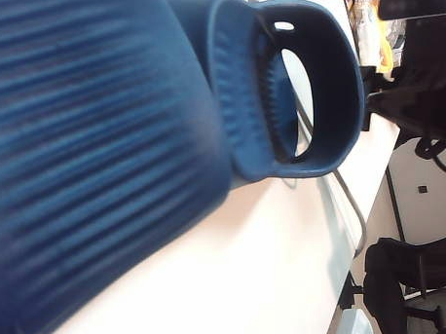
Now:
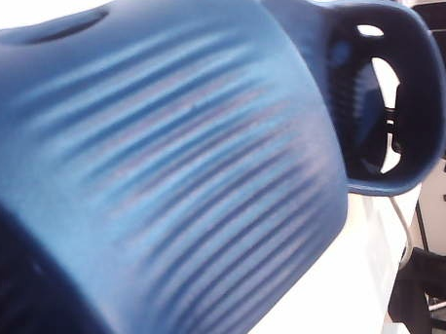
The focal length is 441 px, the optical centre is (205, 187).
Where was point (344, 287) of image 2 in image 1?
[293, 274]
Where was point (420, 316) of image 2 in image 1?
[394, 305]
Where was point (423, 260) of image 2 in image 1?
[396, 251]
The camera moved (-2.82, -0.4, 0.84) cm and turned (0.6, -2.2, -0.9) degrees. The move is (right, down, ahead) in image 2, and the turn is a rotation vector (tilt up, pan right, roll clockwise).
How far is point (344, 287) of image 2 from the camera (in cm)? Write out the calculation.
Match in image 1: (293, 274)
Lens distortion: small
Without the rotation = (293, 274) rotated by (-0.6, 2.2, 0.9) degrees = (310, 281)
Shift in x = 310 - 344 = -34 px
Pixels from centre = 310 - 205 = 105 px
Depth = (focal length × move right - pixels from centre × move ahead) / shift = (441 × (-2.82) - 105 × 0.84) / (-34) = (-1243.62 - 88.2) / (-34) = -1331.82 / (-34) = 39.2 cm
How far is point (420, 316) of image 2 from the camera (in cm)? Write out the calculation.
Match in image 1: (394, 305)
Lens distortion: small
Without the rotation = (394, 305) rotated by (-0.6, 2.2, 0.9) degrees = (413, 315)
Shift in x = 413 - 420 = -7 px, too small to triangulate
Estimated depth ≈ 243.7 cm
